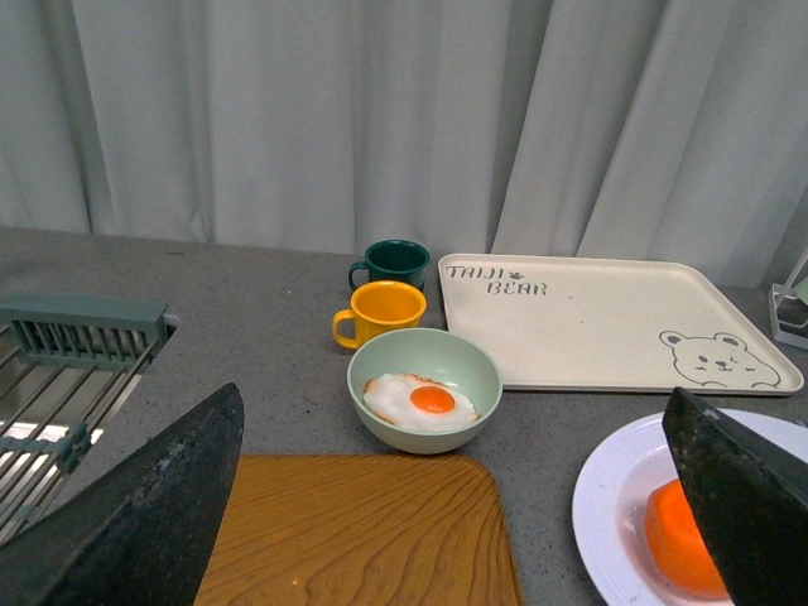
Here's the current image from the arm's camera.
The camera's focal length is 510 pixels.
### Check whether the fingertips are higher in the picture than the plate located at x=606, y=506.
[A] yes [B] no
[A] yes

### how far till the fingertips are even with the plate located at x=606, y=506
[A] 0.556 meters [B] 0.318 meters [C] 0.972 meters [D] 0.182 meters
[D] 0.182 meters

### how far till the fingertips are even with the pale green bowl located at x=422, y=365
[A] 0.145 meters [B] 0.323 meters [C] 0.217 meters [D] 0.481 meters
[B] 0.323 meters

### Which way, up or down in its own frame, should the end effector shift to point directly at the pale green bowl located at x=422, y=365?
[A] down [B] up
[A] down

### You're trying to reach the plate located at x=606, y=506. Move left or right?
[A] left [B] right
[B] right

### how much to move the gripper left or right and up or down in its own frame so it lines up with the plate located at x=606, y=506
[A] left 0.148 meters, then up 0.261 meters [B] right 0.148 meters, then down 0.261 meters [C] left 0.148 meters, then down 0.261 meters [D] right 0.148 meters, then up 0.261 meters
[B] right 0.148 meters, then down 0.261 meters

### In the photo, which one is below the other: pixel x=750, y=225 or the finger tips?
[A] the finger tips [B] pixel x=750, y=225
[A] the finger tips

